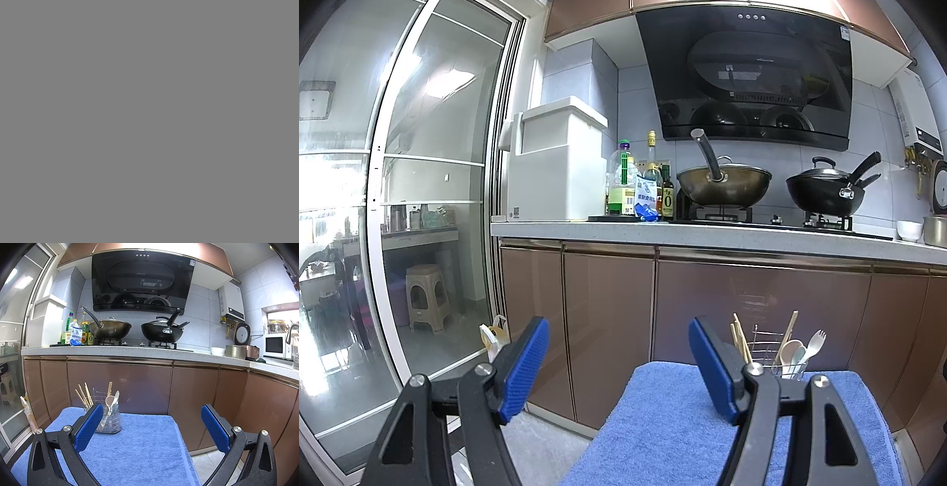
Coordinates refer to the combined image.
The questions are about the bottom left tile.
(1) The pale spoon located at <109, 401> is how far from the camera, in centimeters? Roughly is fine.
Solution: ~41 cm
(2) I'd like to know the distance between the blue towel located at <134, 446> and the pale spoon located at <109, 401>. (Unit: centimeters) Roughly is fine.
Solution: ~20 cm
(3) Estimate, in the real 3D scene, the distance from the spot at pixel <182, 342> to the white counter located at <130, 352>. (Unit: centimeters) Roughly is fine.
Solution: ~75 cm
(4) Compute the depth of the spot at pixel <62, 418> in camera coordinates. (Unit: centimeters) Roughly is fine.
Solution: ~40 cm
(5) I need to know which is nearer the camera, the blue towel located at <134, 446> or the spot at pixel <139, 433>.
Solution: the blue towel located at <134, 446>
